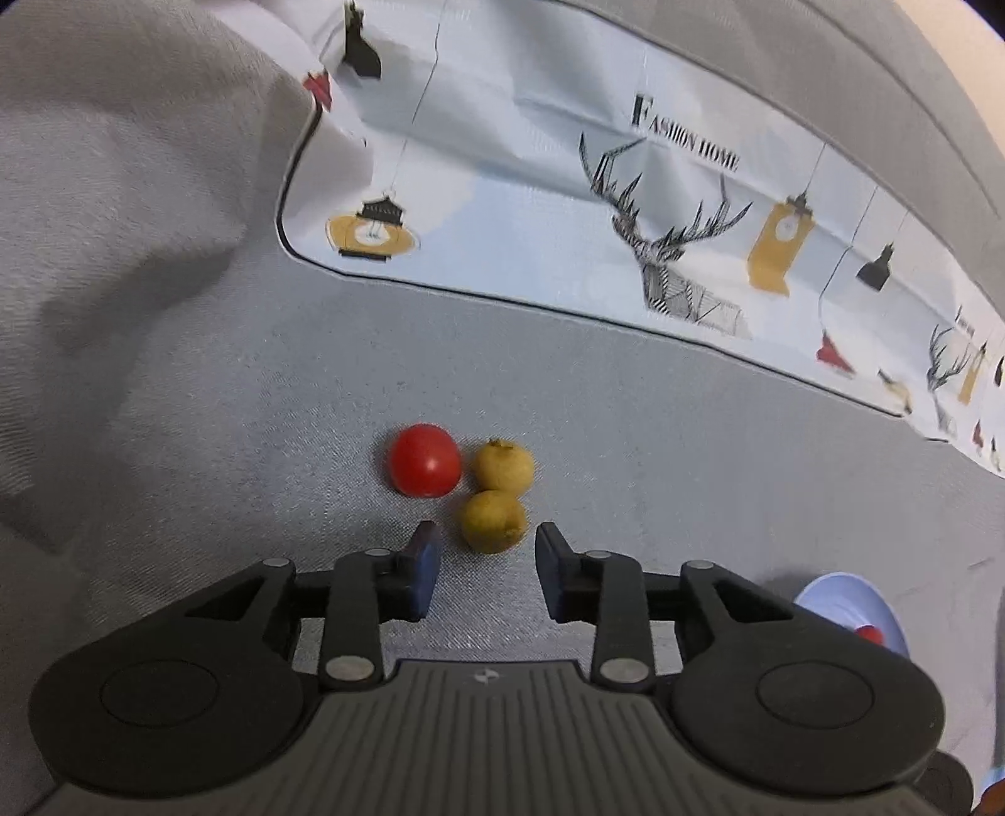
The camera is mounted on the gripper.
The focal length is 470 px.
Pretend the robot grabs the light blue plate at x=846, y=599 and brings it to the red tomato at x=424, y=460. Does the gripper carry it left or right in the frame?
Answer:
left
which way does the light blue plate at x=846, y=599 need to move to get to the small yellow fruit at x=494, y=520? left or right?
Answer:
left
Is the small yellow fruit at x=494, y=520 narrow enough relative to a 6 cm gripper opening?
Answer:
yes
So the gripper opens to 2 cm. Is the red tomato at x=424, y=460 too wide for it?
Answer:
yes
